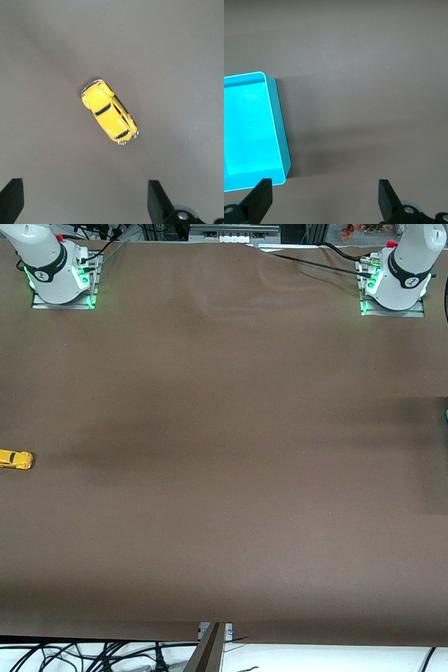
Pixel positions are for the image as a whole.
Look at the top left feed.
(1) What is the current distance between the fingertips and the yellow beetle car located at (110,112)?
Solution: approx. 16.0 centimeters
